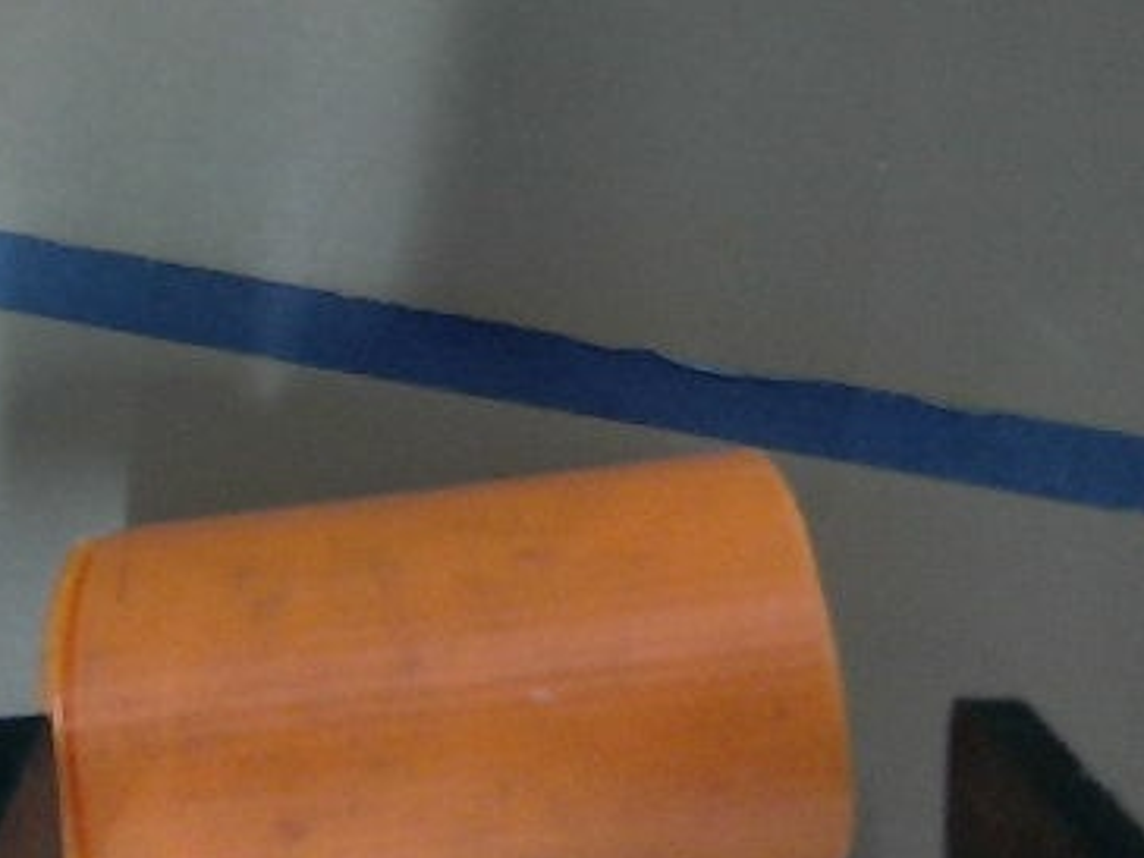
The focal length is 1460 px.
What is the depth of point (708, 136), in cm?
18.4
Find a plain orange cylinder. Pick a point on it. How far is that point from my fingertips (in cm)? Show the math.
Where the fingertips would meet: at (489, 742), depth ≈ 16.0 cm
Plain orange cylinder: at (532, 693), depth ≈ 14.3 cm
Forward = object depth - fingertip depth = 14.3 - 16.0 = -1.7 cm
Right of the fingertips ≈ 0.3 cm
Down from the fingertips ≈ -1.1 cm
Distance = √(forward² + right² + down²) = √((-1.7)² + 0.3² + (-1.1)²) = 2.0 cm
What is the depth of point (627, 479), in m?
0.160
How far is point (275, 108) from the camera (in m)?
0.185
